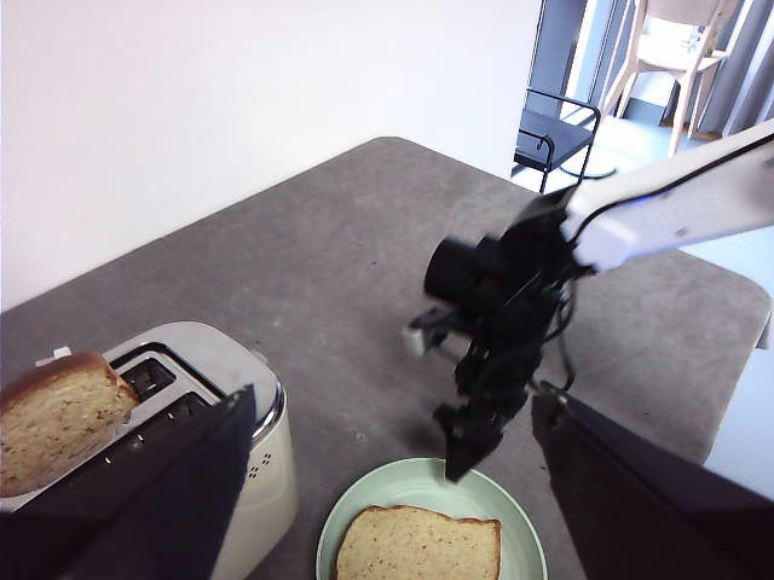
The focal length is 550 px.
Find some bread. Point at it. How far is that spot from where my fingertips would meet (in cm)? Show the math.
Where the fingertips would meet: at (395, 401), depth ≈ 13.3 cm
Bread: at (402, 543), depth ≈ 50.5 cm
Forward = object depth − fingertip depth = 50.5 − 13.3 = 37.2 cm
Right of the fingertips ≈ 0.6 cm
Down from the fingertips ≈ 20.5 cm
Total distance = √(forward² + right² + down²) = √(37.2² + 0.6² + 20.5²) = 42.5 cm
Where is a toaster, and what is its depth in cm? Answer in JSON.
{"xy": [182, 367], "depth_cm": 44.1}
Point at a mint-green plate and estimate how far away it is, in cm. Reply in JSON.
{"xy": [406, 482], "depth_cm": 55.9}
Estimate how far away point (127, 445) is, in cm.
39.4
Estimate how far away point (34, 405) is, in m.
0.367
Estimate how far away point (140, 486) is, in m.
0.085
